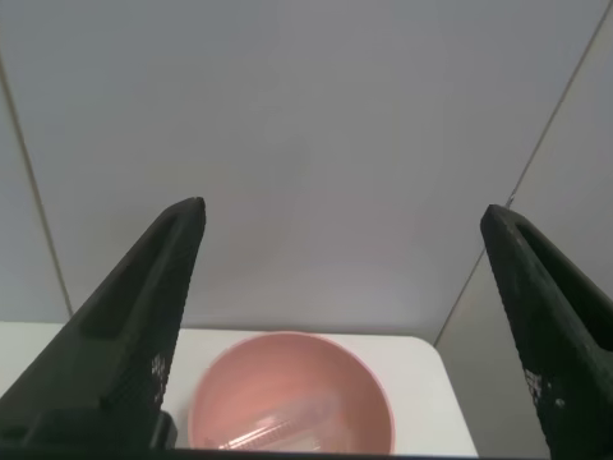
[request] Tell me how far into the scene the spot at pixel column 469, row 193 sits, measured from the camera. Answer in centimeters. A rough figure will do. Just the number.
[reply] 37
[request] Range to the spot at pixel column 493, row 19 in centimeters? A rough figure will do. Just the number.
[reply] 29
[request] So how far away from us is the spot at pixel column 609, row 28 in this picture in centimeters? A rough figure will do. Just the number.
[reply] 30
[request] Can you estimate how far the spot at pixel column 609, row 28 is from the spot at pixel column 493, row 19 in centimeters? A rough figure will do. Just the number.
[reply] 9
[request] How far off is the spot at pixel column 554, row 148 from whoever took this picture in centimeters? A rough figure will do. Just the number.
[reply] 35
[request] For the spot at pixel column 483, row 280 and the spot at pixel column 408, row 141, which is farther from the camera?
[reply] spot at pixel column 483, row 280
